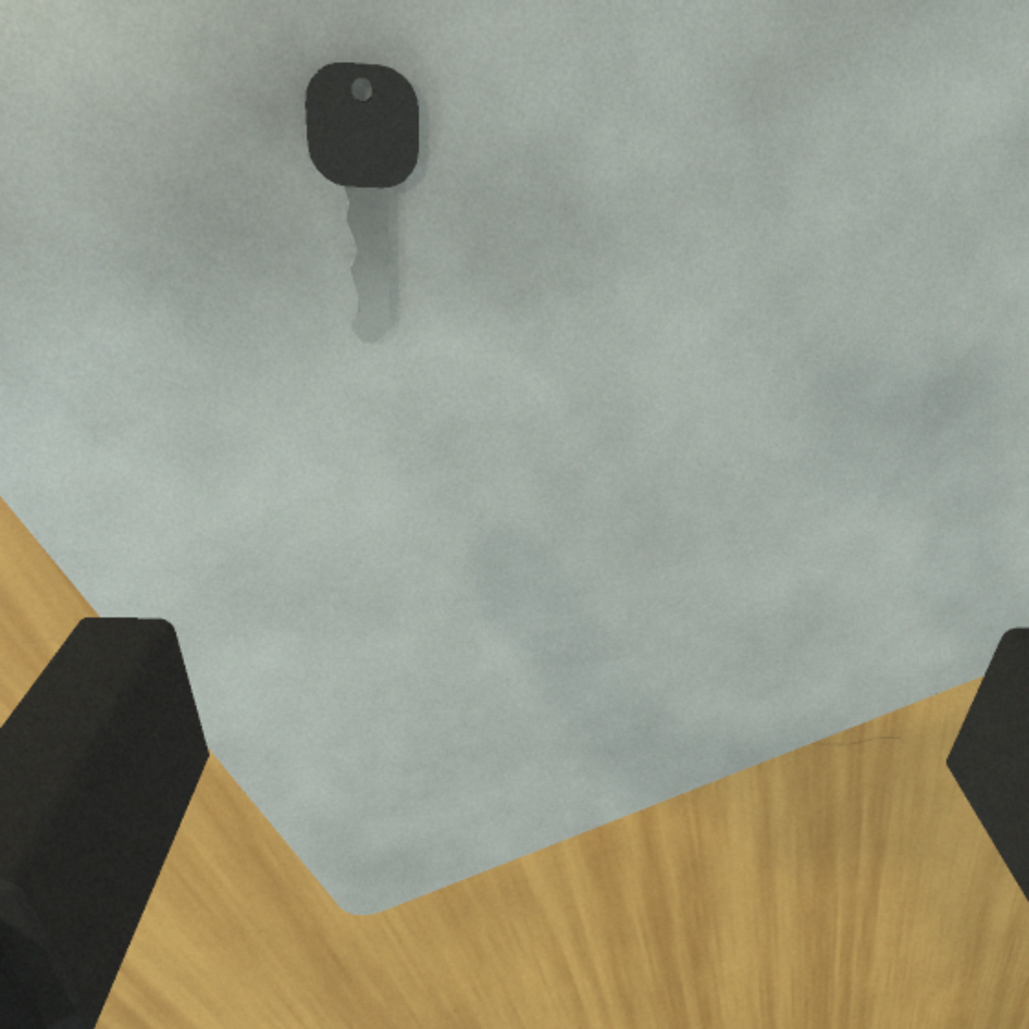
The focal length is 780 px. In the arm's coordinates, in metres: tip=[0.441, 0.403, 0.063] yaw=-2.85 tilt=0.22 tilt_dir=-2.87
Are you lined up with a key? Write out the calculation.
Key: at (366, 168)
Going straight down, the gripper lands at: (456, 385)
Gap right in the image ≈ -0.017 m
Gap up in the image ≈ 0.048 m
Image right, in the arm's axes = (cos(yaw), sin(yaw)) = (cos(-2.85), sin(-2.85)) = (-0.958, -0.287)
Image up, in the arm's axes = (-sin(yaw), cos(yaw)) = (0.287, -0.958)
Move = gap right × image right + gap up × image up = -0.017 × (-0.958, -0.287) + 0.048 × (0.287, -0.958) = (0.030, -0.041) m
Goal = tip + move = (0.441, 0.403) + (0.030, -0.041) = (0.471, 0.362) m
Distance to move = √(0.030² + (-0.041)²) = 0.051 m
Lined up (within 0.02 m)? 0.051 ≥ 0.02, so no
